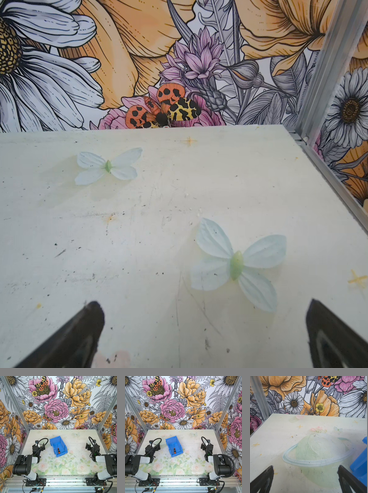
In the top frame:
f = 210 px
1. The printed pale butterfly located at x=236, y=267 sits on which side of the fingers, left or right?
Right, as far as I can tell.
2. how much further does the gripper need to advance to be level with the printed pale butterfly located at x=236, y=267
9.7 centimeters more.
